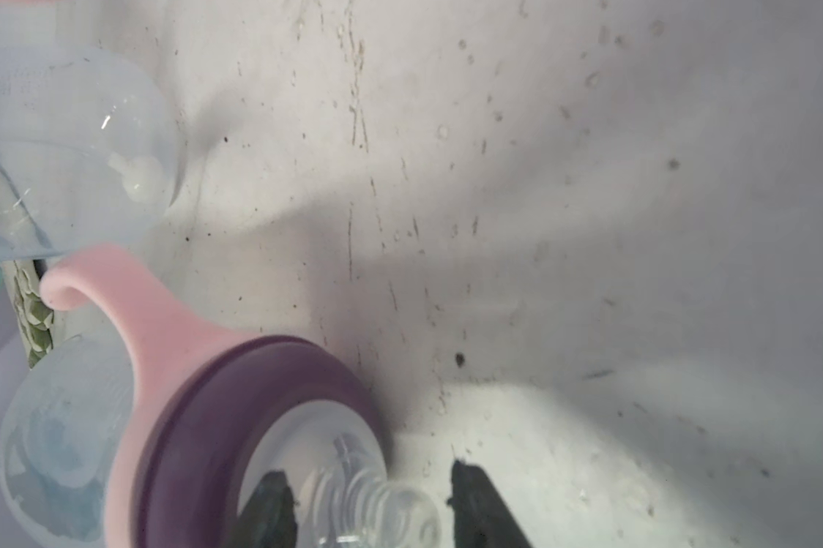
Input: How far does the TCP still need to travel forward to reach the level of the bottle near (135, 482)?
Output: Around 0.3 in
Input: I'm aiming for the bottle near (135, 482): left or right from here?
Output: Left
